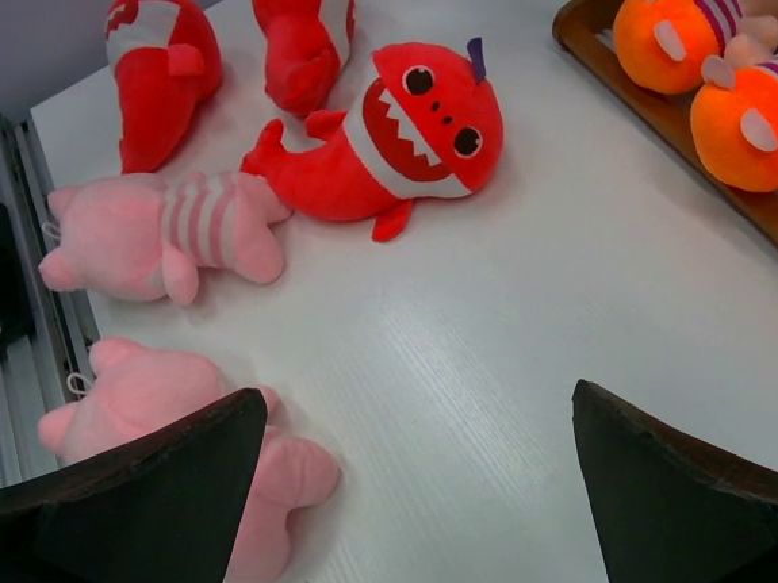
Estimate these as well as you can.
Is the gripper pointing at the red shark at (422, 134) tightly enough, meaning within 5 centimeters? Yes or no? No.
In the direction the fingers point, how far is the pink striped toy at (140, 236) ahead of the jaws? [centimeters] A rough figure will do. 24 centimeters.
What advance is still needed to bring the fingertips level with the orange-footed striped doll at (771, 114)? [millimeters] 222 millimeters.
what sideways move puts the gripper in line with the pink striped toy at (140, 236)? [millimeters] Left by 225 millimeters.
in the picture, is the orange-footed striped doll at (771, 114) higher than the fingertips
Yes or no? Yes.
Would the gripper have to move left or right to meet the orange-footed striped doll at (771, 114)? Right.
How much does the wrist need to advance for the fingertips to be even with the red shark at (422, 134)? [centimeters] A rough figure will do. 29 centimeters.
